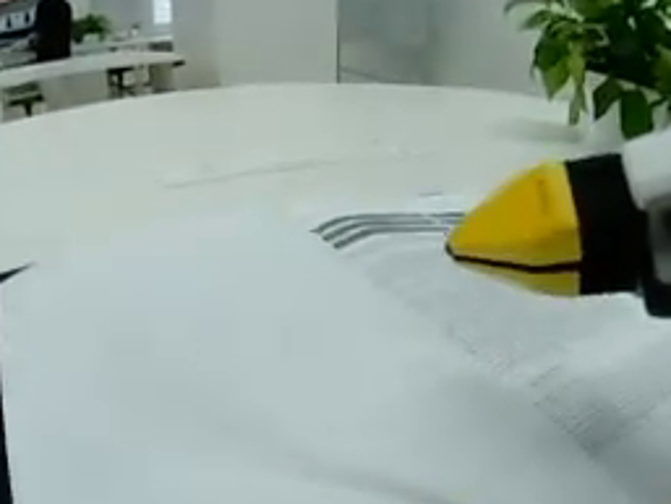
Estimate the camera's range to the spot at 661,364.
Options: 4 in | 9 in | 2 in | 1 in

9 in

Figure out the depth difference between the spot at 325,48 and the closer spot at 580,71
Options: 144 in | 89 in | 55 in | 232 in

89 in

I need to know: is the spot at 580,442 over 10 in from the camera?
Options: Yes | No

No

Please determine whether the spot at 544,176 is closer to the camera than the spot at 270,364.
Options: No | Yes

Yes

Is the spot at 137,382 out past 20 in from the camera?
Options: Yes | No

No

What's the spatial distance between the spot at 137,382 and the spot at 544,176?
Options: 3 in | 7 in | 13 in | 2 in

7 in

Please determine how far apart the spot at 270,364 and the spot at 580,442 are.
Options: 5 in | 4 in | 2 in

5 in

